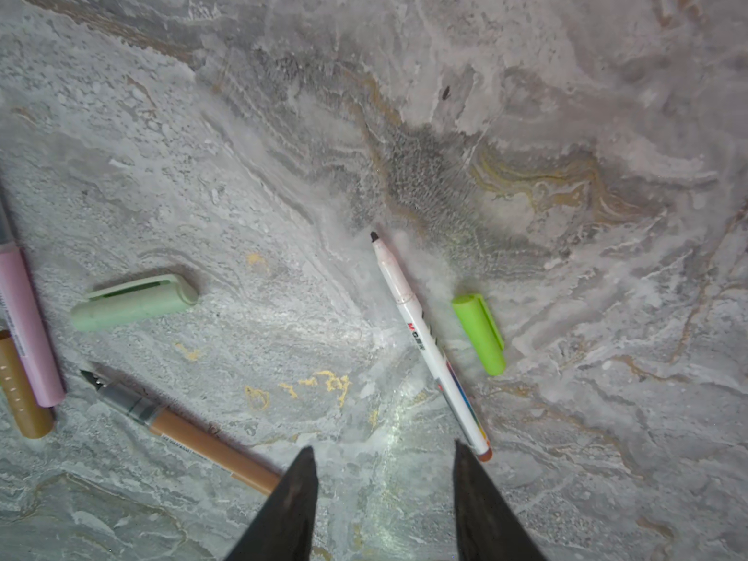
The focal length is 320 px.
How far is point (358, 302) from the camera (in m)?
0.158
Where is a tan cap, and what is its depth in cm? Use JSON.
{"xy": [20, 385], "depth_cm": 16.5}
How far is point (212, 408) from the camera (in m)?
0.180
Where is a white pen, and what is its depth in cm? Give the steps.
Position in the image: (428, 339)
Endpoints: (371, 232), (486, 459)
Span in the image = √((486 - 371)² + (459 - 232)²) = 254 px
Real span ≈ 13.0 cm
Depth = focal length × real span / span in the image = 320 × 13.0 / 254 = 16.4 cm
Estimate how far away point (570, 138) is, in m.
0.132
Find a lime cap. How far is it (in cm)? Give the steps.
Position in the image: (480, 333)
Endpoints: (464, 295), (503, 372)
Span in the image = √((503 - 464)² + (372 - 295)²) = 86 px
Real span ≈ 4.2 cm
Depth = focal length × real span / span in the image = 320 × 4.2 / 86 = 15.6 cm
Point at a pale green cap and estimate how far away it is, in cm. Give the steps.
Position in the image: (134, 302)
Endpoints: (70, 317), (193, 287)
Span in the image = √((193 - 70)² + (317 - 287)²) = 127 px
Real span ≈ 5.8 cm
Depth = focal length × real span / span in the image = 320 × 5.8 / 127 = 14.6 cm
